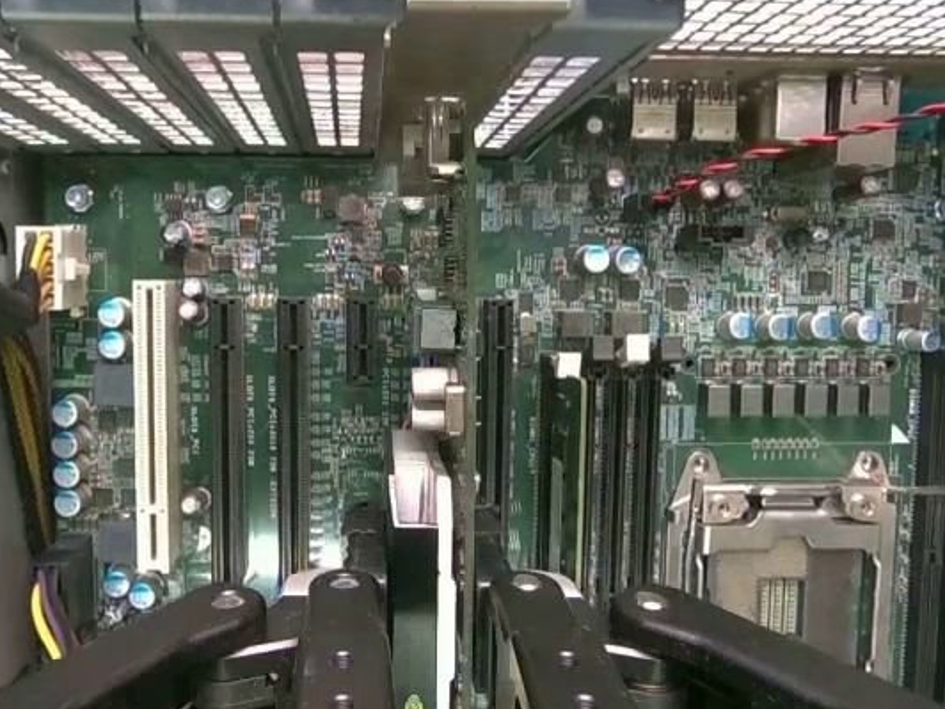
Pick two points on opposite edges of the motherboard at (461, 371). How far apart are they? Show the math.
Real size: about 27.4 cm
Edges: (51, 345), (918, 401)
Size in the image = sqrt((918 - 51)^2 + (401 - 345)^2) = 869 px
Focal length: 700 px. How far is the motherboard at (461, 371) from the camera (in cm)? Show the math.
Distance from the camera = focal length * real size / size in the image = 700 * 27.4 / 869 = 22.1 cm
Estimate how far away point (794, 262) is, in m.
0.219
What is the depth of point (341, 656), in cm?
8.7
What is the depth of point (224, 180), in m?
0.211
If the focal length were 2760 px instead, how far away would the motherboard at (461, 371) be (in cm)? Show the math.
Distance from the camera = focal length * real size / size in the image = 2760 * 27.4 / 869 = 87.0 cm
